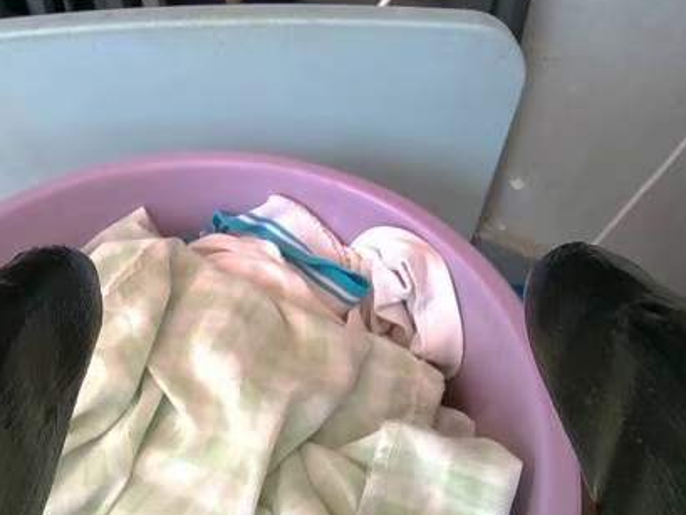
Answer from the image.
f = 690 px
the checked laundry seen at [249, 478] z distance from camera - 26.4 cm.
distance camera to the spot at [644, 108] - 87.0 cm.
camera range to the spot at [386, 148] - 45.7 cm.
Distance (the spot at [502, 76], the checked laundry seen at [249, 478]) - 29.1 cm.
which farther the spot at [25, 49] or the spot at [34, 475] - The spot at [25, 49].
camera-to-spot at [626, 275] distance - 9.2 cm.
